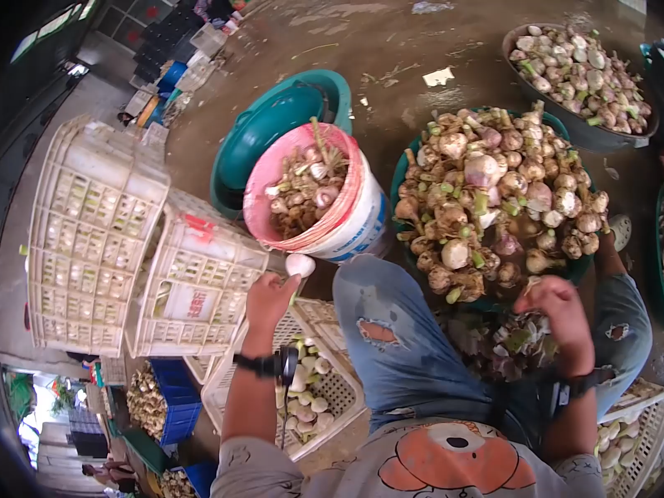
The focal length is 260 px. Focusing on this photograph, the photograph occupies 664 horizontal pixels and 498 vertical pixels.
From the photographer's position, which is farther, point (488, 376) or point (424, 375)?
point (488, 376)

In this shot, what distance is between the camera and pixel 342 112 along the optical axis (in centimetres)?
78.5

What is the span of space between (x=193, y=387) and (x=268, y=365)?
1158 millimetres

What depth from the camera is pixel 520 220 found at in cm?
49.5

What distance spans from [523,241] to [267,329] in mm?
585

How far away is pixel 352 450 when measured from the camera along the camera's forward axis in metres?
0.65

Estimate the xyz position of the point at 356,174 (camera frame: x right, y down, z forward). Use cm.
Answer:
(4.6, -14.6, 48.1)

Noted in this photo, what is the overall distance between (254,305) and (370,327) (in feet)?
0.65

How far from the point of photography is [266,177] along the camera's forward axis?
0.64 metres

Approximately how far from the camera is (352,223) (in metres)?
0.54

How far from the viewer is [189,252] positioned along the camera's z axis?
45.1 centimetres

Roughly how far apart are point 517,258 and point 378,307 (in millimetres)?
366

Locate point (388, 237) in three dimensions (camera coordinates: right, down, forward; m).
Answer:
(0.170, -0.035, 0.755)

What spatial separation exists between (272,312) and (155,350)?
0.39m

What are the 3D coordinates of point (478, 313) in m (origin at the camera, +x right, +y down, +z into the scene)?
(0.359, 0.160, 0.540)

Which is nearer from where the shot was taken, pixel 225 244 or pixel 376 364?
pixel 376 364

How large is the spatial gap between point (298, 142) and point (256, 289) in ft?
1.33

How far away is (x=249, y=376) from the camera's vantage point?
0.33 m

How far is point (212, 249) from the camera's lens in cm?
49.6

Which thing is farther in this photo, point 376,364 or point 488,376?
point 488,376

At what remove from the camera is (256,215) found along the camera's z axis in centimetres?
60.7
